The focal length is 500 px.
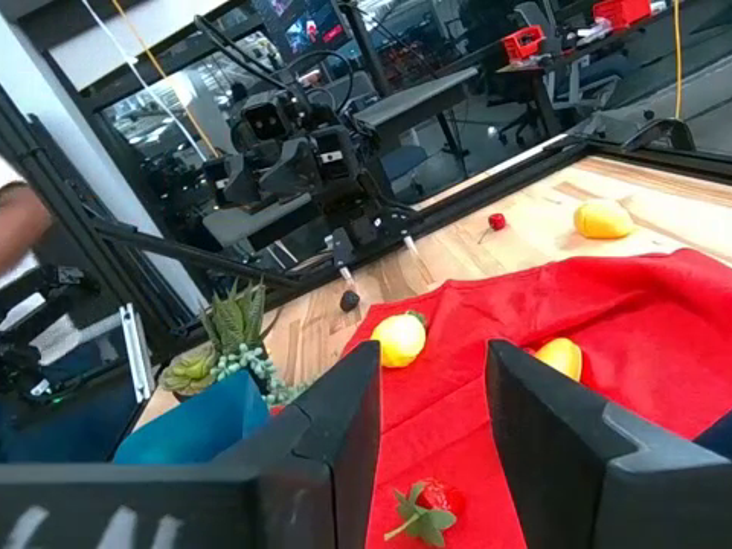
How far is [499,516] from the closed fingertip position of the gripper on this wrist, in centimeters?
22.0

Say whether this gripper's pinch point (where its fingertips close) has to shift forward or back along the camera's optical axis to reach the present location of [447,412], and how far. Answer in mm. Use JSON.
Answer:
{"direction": "forward", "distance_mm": 262}

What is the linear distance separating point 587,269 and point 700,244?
9.9cm

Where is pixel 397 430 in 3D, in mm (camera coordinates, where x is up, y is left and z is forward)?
(-120, -24, 377)

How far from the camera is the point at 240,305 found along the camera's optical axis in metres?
0.520

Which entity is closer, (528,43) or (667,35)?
(528,43)

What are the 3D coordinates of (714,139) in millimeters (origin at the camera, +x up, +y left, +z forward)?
(798, -2061, 2790)

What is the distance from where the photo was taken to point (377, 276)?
704 millimetres

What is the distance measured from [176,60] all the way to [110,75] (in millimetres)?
475

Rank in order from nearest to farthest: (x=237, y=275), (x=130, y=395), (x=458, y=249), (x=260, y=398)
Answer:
1. (x=260, y=398)
2. (x=458, y=249)
3. (x=237, y=275)
4. (x=130, y=395)

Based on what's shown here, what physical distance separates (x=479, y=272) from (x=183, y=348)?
49.6 cm

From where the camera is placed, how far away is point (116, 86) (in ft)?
11.980

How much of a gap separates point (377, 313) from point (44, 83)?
357.5 cm

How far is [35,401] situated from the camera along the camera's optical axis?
814 millimetres

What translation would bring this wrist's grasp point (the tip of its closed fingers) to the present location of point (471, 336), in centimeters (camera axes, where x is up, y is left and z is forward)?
(-3.5, -7.6, 31.8)

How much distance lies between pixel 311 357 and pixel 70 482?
552mm

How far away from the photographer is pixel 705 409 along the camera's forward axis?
27.3cm

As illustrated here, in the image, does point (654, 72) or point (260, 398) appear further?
point (654, 72)

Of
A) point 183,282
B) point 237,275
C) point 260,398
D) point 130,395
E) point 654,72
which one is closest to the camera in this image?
point 260,398

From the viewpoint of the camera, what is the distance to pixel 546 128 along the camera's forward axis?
115.45 inches

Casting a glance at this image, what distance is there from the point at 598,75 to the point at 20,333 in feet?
11.727

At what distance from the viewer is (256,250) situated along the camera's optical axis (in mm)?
1203

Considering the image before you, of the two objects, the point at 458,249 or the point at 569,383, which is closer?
the point at 569,383

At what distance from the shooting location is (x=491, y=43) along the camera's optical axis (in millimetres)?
3432

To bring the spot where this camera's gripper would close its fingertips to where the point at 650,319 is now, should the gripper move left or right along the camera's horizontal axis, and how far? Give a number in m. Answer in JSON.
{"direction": "right", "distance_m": 0.197}

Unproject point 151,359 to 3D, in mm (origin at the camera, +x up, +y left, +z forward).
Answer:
(-132, 334, 787)

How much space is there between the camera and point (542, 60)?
2447 millimetres
